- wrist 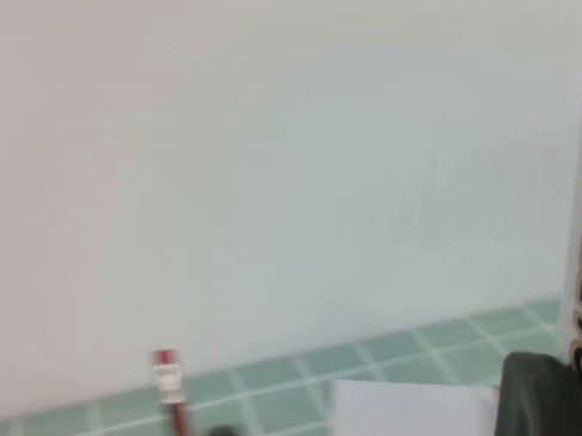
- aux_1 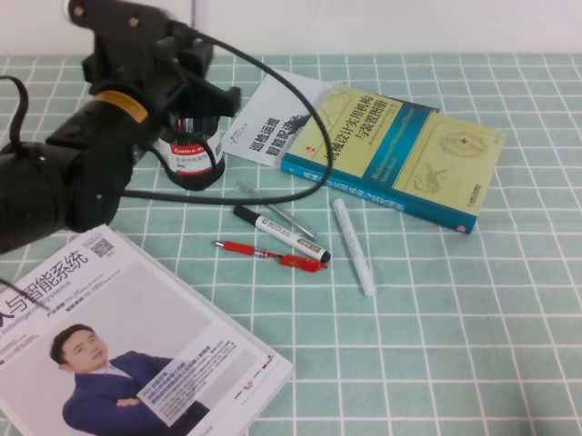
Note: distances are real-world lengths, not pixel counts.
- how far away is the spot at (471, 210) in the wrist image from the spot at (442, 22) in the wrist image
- Roughly 0.153 meters in a straight line.
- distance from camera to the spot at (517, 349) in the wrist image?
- It's 0.594 meters away.
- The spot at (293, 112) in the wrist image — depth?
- That's 0.513 meters.
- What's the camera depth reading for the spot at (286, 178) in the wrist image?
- Close to 0.533 meters.
